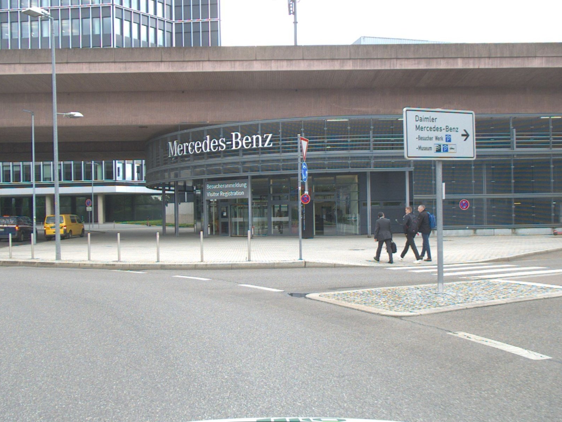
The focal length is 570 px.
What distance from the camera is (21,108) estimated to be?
39.9m

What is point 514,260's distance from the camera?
19.3 m

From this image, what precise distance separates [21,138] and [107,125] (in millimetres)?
9373

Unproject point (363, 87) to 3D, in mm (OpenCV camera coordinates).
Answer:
(5874, -8391, 40469)

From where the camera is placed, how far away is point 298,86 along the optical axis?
39.7 metres

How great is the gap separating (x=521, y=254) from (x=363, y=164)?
1915 centimetres

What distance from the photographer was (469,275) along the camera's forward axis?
14.4m

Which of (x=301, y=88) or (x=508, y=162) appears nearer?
(x=508, y=162)

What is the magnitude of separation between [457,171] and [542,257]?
64.5 ft

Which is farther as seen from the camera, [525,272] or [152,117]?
[152,117]

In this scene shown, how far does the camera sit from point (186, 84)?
38.7m

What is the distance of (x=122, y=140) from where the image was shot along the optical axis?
46282 millimetres

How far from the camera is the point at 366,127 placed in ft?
141

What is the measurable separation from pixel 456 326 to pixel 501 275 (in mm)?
7041

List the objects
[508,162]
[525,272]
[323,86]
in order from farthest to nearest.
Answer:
[323,86]
[508,162]
[525,272]

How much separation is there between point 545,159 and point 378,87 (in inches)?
472

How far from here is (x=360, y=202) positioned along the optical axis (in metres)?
38.8

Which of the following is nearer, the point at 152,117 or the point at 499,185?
the point at 499,185

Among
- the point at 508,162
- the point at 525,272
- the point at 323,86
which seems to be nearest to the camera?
the point at 525,272

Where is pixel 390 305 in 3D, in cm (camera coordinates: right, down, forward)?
(185, 153, 967)

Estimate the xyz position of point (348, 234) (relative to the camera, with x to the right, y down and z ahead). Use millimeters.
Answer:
(4522, 1521, 38159)

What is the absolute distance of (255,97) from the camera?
40.2 meters

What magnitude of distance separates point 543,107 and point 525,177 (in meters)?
4.93
